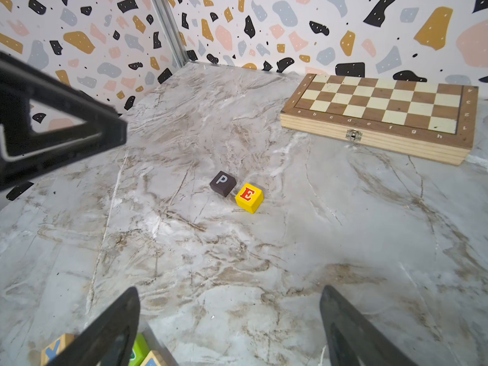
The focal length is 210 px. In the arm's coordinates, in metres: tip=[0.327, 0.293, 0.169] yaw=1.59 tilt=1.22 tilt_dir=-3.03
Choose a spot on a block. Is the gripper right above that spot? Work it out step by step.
Block: at (250, 197)
Spot straight below the gripper: (269, 343)
Gap right in the image: about -0.005 m
Gap up in the image: about 0.148 m
Image right, in the arm's axes = (cos(yaw), sin(yaw)) = (cos(1.59), sin(1.59)) = (-0.019, 1.000)
Image up, in the arm's axes = (-sin(yaw), cos(yaw)) = (-1.000, -0.019)
Move = gap right * image right + gap up * image up = -0.005 * (-0.019, 1.000) + 0.148 * (-1.000, -0.019) = (-0.148, -0.008) m
New position = tip + move = (0.327, 0.293) + (-0.148, -0.008) = (0.179, 0.285) m
Distance to move = sqrt((-0.148)^2 + (-0.008)^2) = 0.148 m
Lined up (within 0.02 m)? 0.148 >= 0.02, so no
